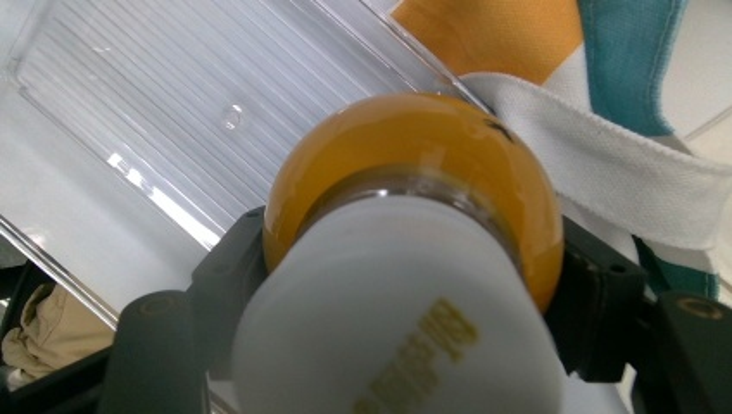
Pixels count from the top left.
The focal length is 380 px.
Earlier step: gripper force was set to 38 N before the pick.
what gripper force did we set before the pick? The gripper force was set to 38 N.
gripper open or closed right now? closed around an object
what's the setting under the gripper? clear ribbed plastic tray beside some fabric
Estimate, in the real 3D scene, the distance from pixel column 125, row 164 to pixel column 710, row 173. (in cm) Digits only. 26.3
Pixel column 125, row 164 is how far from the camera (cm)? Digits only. 22.3
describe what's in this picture A dark gripper holds a rounded amber container with a white top and gold lettering, above a clear ribbed plastic tray and next to orange, teal and white fabric.
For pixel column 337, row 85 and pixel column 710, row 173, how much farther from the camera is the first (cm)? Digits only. 10.6
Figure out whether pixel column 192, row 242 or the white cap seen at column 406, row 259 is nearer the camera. white cap seen at column 406, row 259
